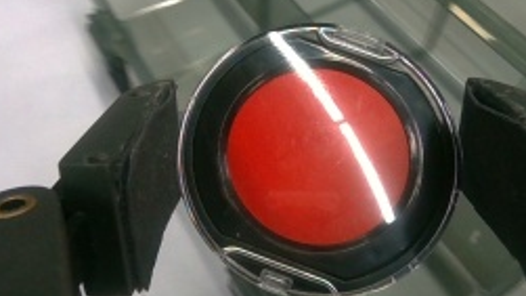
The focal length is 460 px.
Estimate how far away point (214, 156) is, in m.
0.091
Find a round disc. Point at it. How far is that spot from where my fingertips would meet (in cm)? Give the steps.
Where the fingertips would meet: at (322, 148), depth ~ 11.2 cm
Round disc: at (321, 158), depth ~ 8.9 cm
Ahead = object depth - fingertip depth = 8.9 - 11.2 = -2.3 cm
Right of the fingertips ~ -0.2 cm
Down from the fingertips ~ 0.1 cm
Total distance = sqrt(ahead**2 + right**2 + down**2) = sqrt((-2.3)**2 + (-0.2)**2 + 0.1**2) = 2.3 cm
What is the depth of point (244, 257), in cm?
8.5
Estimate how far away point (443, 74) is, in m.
0.214
